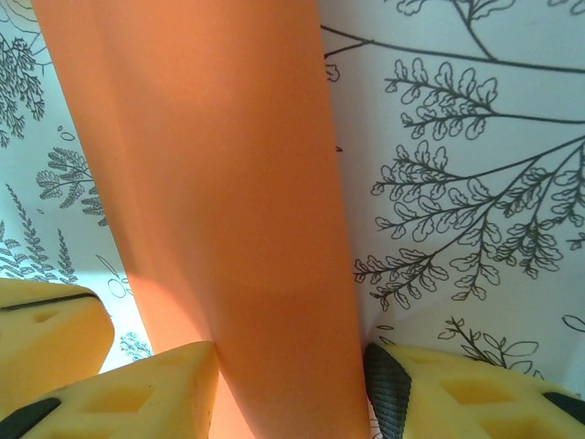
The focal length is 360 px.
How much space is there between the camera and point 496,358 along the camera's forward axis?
0.251 feet

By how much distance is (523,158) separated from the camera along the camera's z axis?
0.061 metres

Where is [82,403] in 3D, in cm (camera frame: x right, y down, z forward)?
(-3.7, 3.2, 6.1)

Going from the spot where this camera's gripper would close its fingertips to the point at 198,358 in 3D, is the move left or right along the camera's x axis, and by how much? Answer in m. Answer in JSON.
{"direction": "left", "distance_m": 0.023}

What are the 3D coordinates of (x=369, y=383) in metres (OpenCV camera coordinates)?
(0.020, 0.044, 0.096)

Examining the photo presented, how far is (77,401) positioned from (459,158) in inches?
3.18

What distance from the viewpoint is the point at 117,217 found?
110 mm

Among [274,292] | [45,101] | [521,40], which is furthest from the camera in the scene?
[45,101]

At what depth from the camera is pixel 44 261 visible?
143 mm

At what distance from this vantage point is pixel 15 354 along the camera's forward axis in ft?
0.247

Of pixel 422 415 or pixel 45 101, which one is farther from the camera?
pixel 45 101

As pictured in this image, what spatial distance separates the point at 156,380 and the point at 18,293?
5.6 cm

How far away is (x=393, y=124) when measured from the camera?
0.223 ft

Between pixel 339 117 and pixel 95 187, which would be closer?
pixel 339 117

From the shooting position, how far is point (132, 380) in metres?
0.069

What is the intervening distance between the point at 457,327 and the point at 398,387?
18mm

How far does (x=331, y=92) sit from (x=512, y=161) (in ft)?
0.116

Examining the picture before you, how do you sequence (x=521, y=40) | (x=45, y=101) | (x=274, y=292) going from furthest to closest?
(x=45, y=101), (x=274, y=292), (x=521, y=40)

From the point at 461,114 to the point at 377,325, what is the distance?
51 millimetres

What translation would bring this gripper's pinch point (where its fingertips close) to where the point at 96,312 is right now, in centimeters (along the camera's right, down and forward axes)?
(-5.6, -1.0, 0.5)

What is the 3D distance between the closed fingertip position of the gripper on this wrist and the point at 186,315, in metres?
0.035

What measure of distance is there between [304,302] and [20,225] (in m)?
0.129

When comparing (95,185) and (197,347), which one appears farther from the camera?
(95,185)

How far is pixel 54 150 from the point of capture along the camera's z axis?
0.114 meters

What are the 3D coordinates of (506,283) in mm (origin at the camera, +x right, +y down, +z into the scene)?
(42, 13, 70)

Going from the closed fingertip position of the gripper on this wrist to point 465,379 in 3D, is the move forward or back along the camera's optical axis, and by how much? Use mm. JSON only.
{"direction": "back", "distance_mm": 23}

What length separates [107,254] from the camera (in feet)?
0.403
